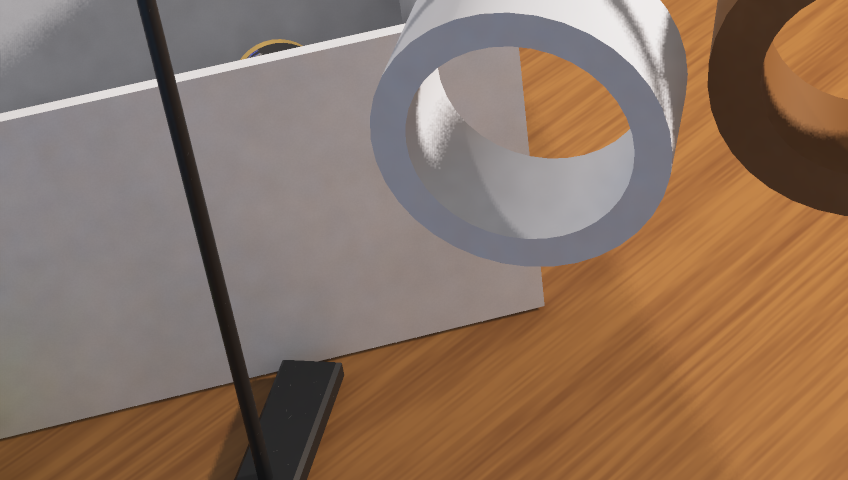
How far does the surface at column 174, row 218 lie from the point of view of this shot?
74.8cm
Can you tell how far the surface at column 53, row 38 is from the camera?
100.5cm
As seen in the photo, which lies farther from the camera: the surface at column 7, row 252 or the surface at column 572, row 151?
the surface at column 572, row 151
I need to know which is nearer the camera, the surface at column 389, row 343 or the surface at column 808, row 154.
the surface at column 808, row 154
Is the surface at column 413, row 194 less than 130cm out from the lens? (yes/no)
yes
